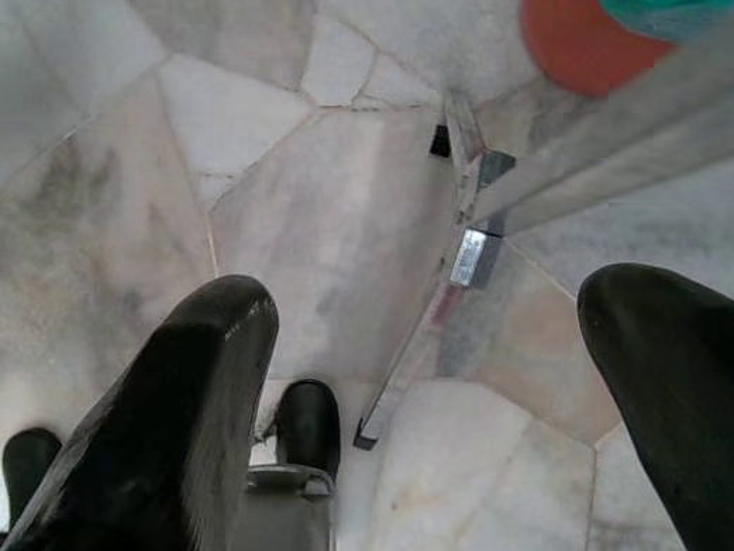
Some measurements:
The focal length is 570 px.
1. Does the surface at (481, 447) lie farther from the camera than the surface at (209, 398)?
Yes
2. Camera-to-surface at (710, 382) range?
Around 7.1 centimeters.
3. Compute the depth of the surface at (492, 107) in camera coordinates.
Close to 63.9 centimeters.
4. Camera-wise, the surface at (83, 126) or the surface at (492, 183), which is closer?
The surface at (492, 183) is closer to the camera.
5. Please tell me the depth of the surface at (175, 417) as seen from the camera.
Roughly 6.0 centimeters from the viewpoint.
6. Can you estimate how far the surface at (209, 398) is from the surface at (492, 183)?
Just about 33.3 centimeters.
7. Distance, the surface at (83, 126) to the surface at (481, 447)?
Straight line: 56.8 centimeters.
